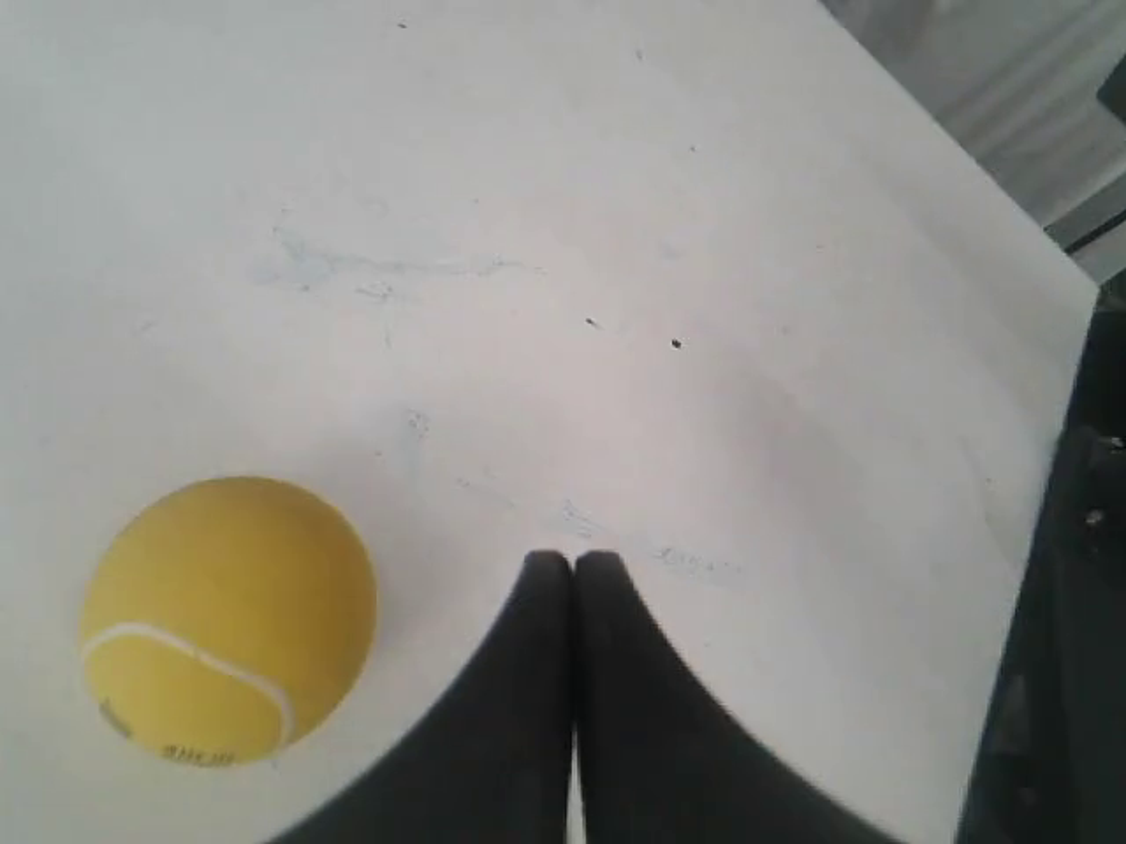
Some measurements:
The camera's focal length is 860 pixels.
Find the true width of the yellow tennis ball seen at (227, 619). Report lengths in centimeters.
5.4 cm
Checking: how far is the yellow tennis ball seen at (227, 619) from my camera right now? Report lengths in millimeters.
157 mm
